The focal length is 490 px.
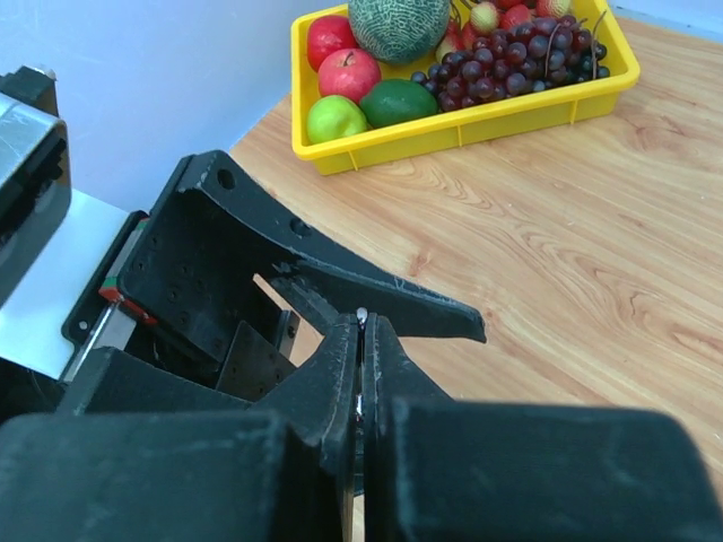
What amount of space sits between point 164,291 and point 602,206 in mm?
466

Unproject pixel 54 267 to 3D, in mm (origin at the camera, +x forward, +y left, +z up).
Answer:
(146, 94, 1)

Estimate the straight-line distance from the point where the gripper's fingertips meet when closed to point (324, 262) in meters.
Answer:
0.034

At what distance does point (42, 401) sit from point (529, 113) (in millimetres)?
507

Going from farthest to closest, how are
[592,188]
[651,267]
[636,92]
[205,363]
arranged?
[636,92] > [592,188] > [651,267] > [205,363]

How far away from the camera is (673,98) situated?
53.2cm

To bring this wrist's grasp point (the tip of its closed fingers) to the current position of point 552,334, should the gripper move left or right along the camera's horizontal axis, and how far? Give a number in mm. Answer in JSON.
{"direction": "right", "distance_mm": 184}

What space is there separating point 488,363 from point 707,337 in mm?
187

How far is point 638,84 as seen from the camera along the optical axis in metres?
0.551

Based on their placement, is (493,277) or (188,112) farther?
(188,112)

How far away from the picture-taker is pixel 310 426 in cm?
7.2

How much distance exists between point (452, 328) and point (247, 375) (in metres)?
0.081

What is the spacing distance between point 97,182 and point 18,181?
0.555 metres

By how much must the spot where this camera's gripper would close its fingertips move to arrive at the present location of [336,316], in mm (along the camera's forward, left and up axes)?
(49, 4, -1)

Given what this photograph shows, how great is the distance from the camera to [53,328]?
14.1 centimetres

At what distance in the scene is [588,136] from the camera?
536mm

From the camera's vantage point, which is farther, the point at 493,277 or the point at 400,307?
the point at 493,277

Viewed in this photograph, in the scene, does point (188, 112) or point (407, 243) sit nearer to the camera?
point (407, 243)

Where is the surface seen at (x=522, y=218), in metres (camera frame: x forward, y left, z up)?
(0.510, -0.169, 0.055)

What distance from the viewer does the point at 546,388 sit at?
430 mm

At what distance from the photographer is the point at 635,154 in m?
0.512

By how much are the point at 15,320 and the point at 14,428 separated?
12.6cm

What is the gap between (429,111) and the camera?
54.9cm

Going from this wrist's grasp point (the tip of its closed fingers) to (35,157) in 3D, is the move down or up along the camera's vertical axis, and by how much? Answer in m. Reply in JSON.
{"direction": "up", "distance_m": 0.044}

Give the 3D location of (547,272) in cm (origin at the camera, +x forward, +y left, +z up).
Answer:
(47.7, -18.3, -0.2)

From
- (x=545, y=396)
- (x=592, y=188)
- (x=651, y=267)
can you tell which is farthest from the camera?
(x=592, y=188)

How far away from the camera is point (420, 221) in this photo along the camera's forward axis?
0.538 meters
